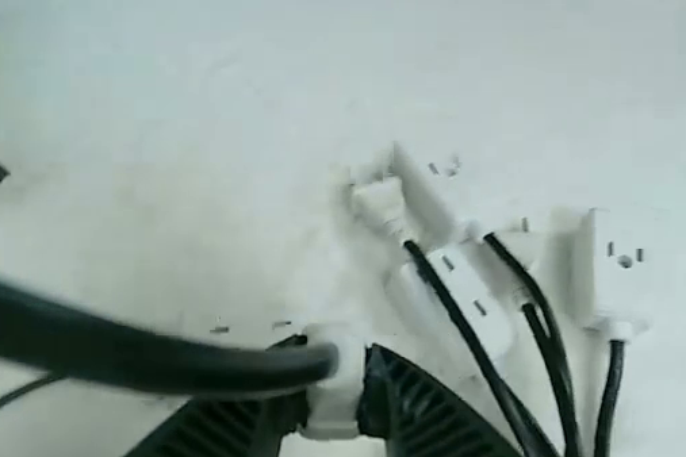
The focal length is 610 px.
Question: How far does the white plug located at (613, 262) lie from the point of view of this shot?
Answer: about 23.7 cm

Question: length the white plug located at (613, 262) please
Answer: about 4.9 cm

